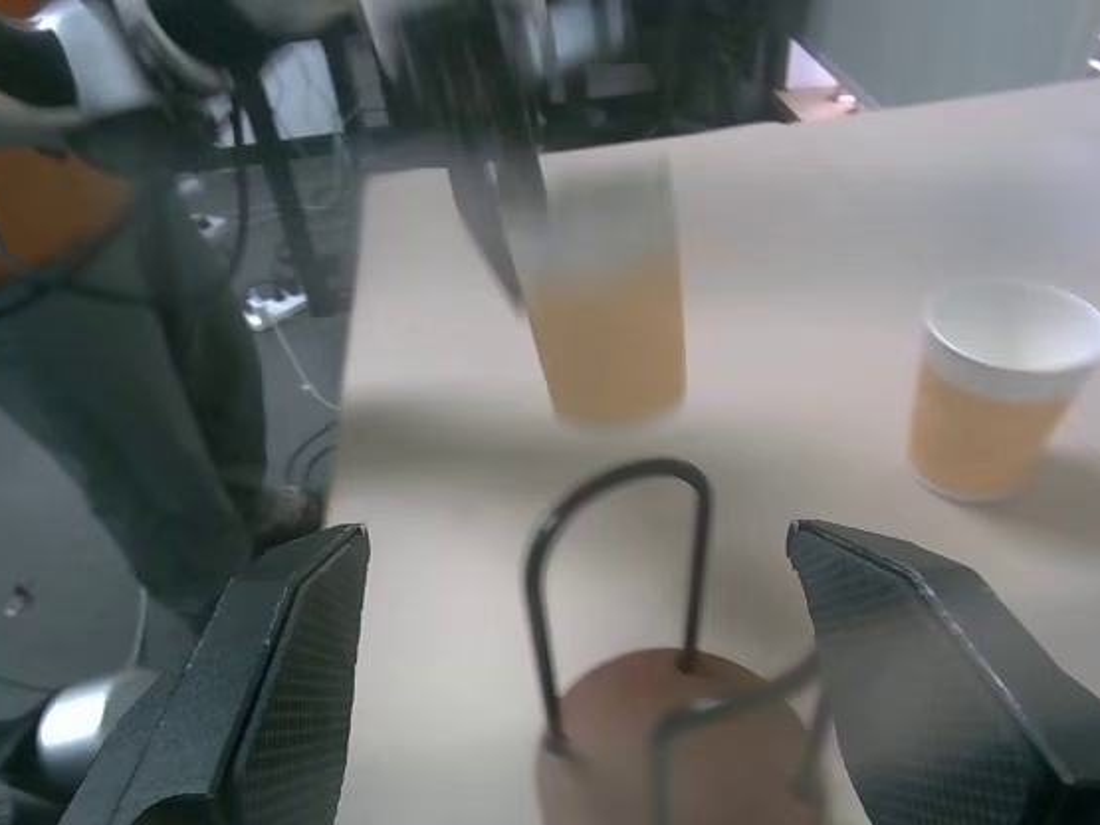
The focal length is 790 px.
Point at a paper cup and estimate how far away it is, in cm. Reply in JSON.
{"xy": [1015, 348], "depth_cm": 35.1}
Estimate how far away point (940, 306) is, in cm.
35.2
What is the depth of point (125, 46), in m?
0.340
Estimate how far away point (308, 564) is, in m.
0.083
